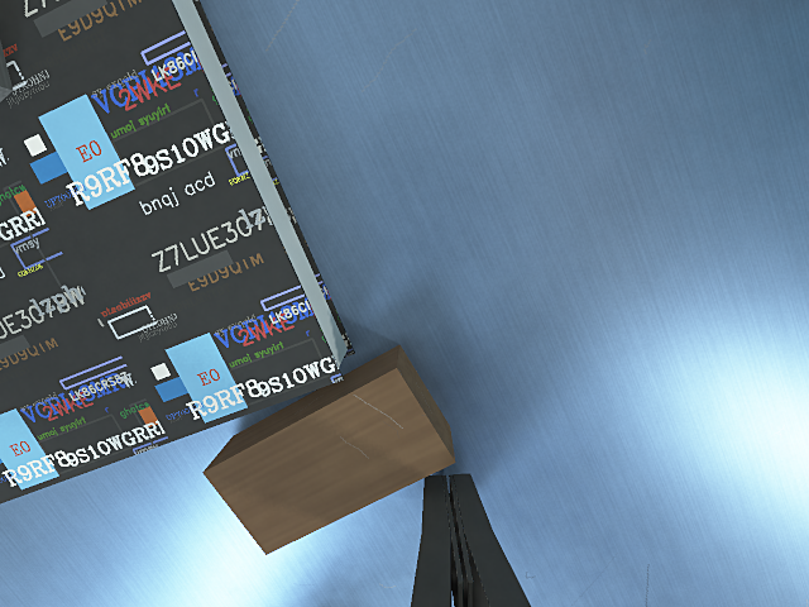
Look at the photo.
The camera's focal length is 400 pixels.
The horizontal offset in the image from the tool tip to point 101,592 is 124 mm to the left.
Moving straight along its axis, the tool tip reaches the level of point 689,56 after 6 mm.
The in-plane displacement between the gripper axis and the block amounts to 33 mm to the left and 24 mm up.
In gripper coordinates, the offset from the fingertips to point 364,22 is 24 mm to the left, 135 mm up and 9 mm forward.
